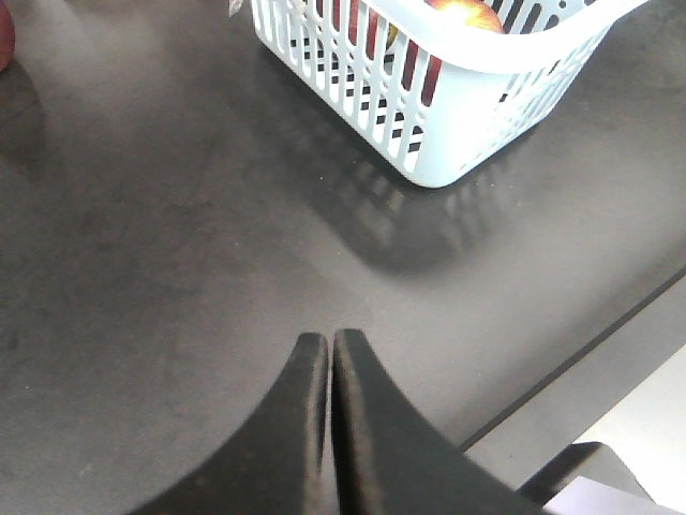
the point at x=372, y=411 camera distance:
8.2cm
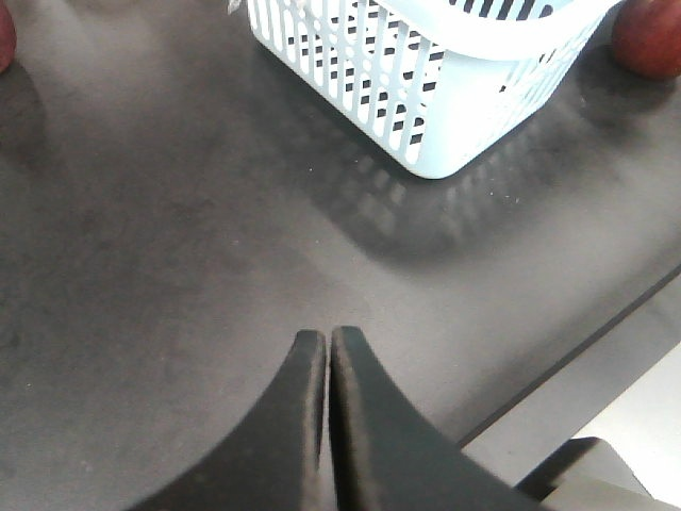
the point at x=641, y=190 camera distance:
39.8cm
